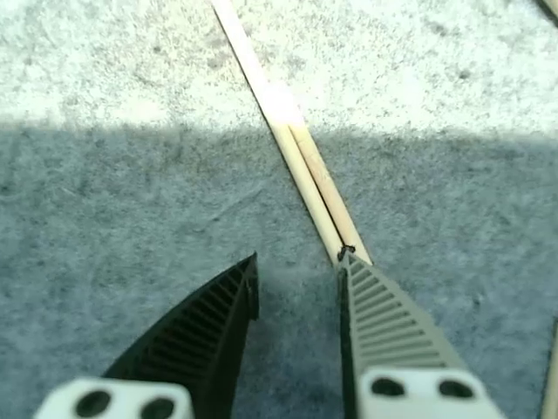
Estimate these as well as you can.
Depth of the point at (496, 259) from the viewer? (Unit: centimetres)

14.2

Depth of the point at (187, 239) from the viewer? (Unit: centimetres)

13.8

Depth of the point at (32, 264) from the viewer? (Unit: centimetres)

13.7

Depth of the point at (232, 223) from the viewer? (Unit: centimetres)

13.8

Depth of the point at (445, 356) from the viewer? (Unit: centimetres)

7.5

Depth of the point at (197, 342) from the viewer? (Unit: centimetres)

9.5

